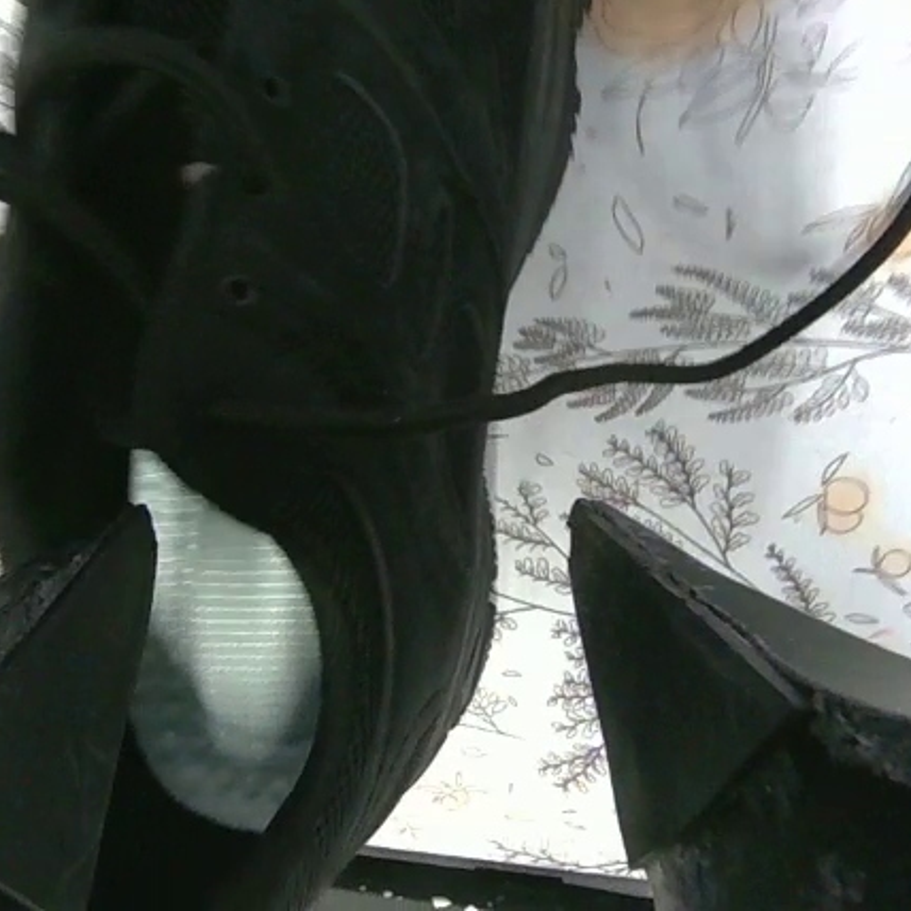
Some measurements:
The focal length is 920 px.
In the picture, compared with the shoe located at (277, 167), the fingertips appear lower.
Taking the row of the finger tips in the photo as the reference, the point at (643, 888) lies below it.
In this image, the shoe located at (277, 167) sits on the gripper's left.
